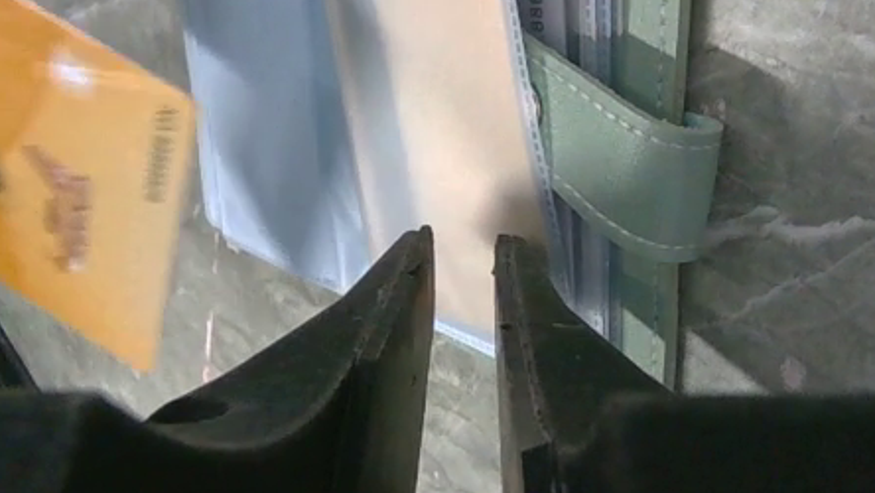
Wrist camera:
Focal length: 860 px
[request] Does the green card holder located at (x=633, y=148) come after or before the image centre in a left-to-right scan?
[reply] after
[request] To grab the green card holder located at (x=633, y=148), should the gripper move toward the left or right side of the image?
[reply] right
